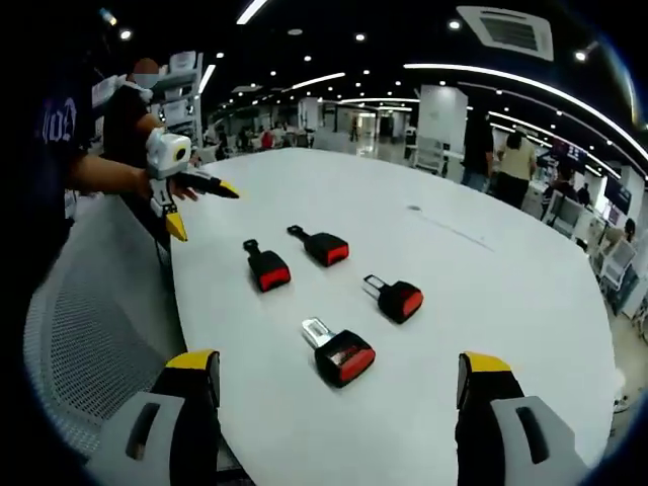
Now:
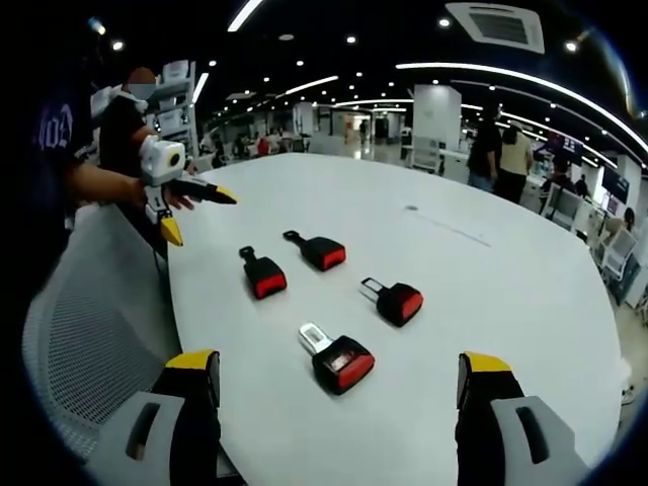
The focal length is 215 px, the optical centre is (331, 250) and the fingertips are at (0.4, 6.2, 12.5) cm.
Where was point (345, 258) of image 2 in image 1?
[348, 254]
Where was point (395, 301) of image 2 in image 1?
[397, 298]
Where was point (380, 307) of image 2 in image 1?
[381, 304]
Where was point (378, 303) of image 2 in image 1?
[379, 299]
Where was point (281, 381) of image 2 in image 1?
[285, 373]
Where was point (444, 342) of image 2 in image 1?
[444, 341]
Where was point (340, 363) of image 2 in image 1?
[342, 357]
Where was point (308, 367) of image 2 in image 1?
[310, 360]
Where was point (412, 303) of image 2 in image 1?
[413, 301]
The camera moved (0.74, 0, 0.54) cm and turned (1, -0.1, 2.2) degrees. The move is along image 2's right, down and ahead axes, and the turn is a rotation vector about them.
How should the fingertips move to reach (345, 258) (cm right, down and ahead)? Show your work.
Match in image 1: (348, 254)
Lens distortion: small
Without the rotation = (348, 254) rotated by (-1, 0.1, -2.2) degrees = (349, 257)
Parallax in x = 349 − 345 = 4 px, too small to triangulate
Depth ≈ 36.6 cm
Right of the camera = (x − centre x) × depth ÷ focal length = (345 − 331) × 36.6 ÷ 215 = 2.4 cm
Down from the camera = (y − centre y) × depth ÷ focal length = (258 − 250) × 36.6 ÷ 215 = 1.4 cm
Offset = (right, down, depth) − fingertips = (2.4, 1.4, 36.6) − (0.4, 6.2, 12.5) = (2.0, -4.8, 24.1) cm
Between the fingers? no
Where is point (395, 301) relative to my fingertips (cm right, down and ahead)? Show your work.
Match in image 1: (397, 298)
Lens distortion: small
Without the rotation = (397, 298) rotated by (-1, 0.1, -2.2) degrees = (400, 299)
Parallax in x = 400 − 395 = 5 px, too small to triangulate
Depth ≈ 25.0 cm
Right of the camera ≈ 7.8 cm
Down from the camera ≈ 6.2 cm
Offset = (right, down, depth) − fingertips = (7.8, 6.2, 25.0) − (0.4, 6.2, 12.5) = (7.4, 0.0, 12.5) cm
Between the fingers? no
